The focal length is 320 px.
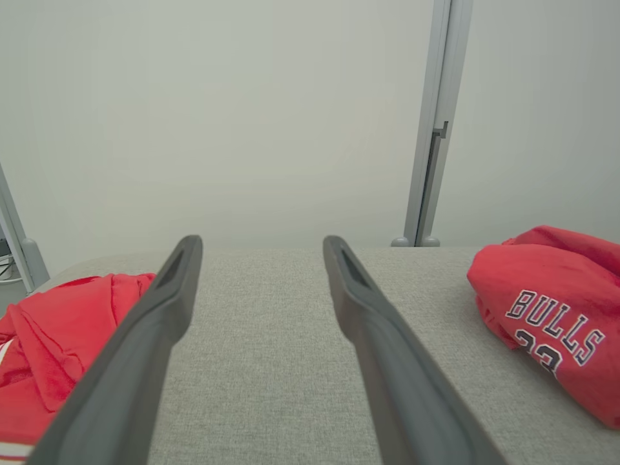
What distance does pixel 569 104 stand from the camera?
25.97 inches

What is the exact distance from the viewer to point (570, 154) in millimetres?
705

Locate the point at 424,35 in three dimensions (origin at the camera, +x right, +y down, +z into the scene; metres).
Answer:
(0.214, -0.369, 0.599)

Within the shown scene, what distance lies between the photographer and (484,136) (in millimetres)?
685

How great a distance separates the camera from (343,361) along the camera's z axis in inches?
10.67

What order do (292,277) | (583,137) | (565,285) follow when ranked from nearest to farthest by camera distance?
(565,285) < (292,277) < (583,137)

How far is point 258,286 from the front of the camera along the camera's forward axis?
373mm

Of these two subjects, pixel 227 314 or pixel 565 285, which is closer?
pixel 565 285

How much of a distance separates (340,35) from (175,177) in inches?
17.84

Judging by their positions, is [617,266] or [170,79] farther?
[170,79]

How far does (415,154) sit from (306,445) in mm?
617

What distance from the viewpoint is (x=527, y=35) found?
604mm

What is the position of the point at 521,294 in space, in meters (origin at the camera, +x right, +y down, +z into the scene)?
(0.165, 0.048, 0.264)

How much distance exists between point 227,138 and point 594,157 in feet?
2.560

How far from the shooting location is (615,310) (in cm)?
22.7

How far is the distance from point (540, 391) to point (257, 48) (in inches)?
25.42

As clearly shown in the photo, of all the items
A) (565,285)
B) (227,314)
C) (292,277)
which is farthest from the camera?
(292,277)

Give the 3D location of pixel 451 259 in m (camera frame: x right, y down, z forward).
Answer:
(0.185, 0.036, 0.441)

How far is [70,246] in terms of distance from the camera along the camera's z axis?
0.763 meters

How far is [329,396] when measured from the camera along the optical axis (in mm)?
242

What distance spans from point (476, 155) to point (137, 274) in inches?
27.23

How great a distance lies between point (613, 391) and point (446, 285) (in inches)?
6.83
